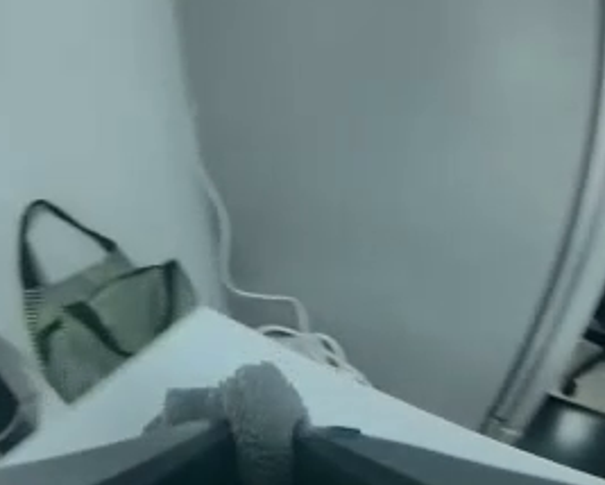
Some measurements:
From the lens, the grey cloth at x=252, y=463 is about 9.1 cm away.
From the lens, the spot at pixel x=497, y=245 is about 42.5 cm away.
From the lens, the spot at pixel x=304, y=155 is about 47.2 cm away.
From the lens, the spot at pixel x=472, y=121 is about 37.0 cm away.
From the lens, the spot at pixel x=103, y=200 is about 47.4 cm away.
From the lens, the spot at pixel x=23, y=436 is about 31.8 cm away.
